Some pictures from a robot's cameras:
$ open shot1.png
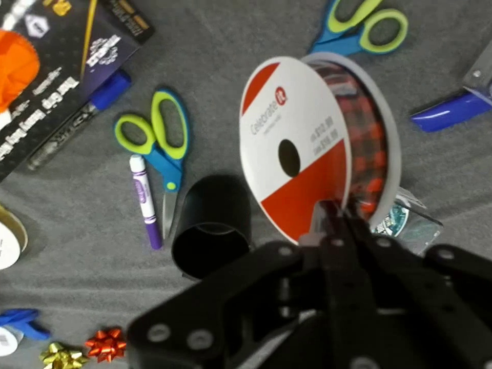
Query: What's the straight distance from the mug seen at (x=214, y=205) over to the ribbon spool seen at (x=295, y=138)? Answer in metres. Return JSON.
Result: {"result_m": 0.243}
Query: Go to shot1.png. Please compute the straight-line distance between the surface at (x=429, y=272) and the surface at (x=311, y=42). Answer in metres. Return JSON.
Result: {"result_m": 0.329}
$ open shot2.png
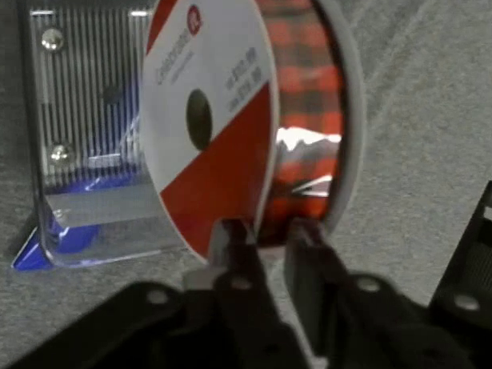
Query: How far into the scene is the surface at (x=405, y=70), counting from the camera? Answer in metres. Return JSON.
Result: {"result_m": 0.417}
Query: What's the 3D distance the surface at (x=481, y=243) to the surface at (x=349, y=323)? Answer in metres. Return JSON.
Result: {"result_m": 1.096}
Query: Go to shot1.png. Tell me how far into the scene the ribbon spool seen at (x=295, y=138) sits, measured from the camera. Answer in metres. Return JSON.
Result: {"result_m": 0.184}
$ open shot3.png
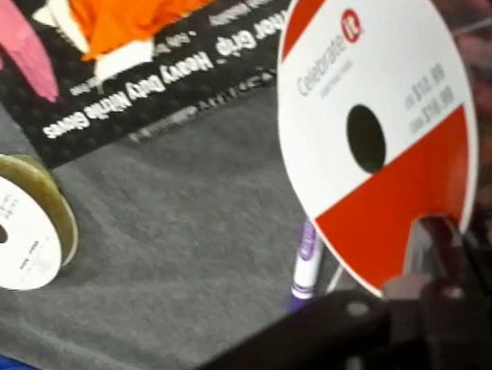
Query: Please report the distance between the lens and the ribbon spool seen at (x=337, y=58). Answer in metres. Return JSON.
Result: {"result_m": 0.196}
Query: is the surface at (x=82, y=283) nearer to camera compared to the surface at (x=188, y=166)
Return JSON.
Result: {"result": false}
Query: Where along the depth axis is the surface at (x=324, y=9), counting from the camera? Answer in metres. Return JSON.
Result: {"result_m": 0.197}
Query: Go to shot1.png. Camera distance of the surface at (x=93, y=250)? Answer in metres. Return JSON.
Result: {"result_m": 0.536}
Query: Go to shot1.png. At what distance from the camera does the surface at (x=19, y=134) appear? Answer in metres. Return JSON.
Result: {"result_m": 0.375}
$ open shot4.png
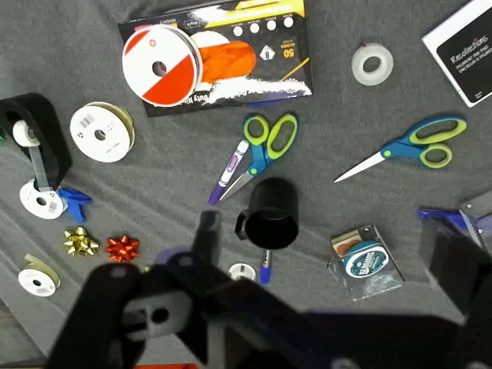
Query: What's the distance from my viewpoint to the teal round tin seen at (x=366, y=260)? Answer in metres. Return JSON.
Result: {"result_m": 0.673}
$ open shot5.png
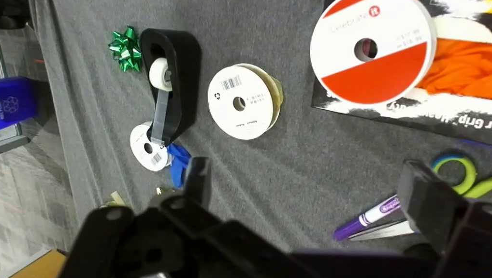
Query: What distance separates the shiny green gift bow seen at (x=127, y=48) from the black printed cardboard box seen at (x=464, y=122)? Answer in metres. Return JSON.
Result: {"result_m": 0.462}
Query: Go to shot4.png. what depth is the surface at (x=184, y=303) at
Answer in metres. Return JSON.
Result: {"result_m": 0.114}
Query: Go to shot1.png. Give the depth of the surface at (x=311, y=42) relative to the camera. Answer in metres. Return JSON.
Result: {"result_m": 0.381}
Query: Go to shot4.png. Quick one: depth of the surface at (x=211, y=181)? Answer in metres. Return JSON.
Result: {"result_m": 0.673}
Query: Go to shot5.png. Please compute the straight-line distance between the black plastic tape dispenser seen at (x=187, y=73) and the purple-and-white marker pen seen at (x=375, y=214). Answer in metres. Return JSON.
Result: {"result_m": 0.309}
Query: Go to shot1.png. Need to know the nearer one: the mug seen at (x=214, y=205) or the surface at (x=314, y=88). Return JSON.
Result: {"result": "surface at (x=314, y=88)"}
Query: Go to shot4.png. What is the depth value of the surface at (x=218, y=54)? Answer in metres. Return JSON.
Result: {"result_m": 0.495}
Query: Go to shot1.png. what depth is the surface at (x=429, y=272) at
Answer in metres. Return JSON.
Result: {"result_m": 0.100}
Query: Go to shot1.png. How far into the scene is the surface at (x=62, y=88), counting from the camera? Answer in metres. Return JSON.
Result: {"result_m": 0.350}
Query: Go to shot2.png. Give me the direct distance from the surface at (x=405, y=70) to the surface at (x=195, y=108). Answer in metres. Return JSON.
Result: {"result_m": 0.260}
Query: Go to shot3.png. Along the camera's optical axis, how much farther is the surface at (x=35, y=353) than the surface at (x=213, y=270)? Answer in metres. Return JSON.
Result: {"result_m": 0.113}
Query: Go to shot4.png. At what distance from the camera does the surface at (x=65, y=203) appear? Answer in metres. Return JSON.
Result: {"result_m": 0.728}
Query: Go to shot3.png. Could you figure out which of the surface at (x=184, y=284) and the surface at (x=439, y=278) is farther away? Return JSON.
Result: {"result": "surface at (x=184, y=284)"}
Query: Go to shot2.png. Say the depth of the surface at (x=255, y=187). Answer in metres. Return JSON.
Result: {"result_m": 0.165}
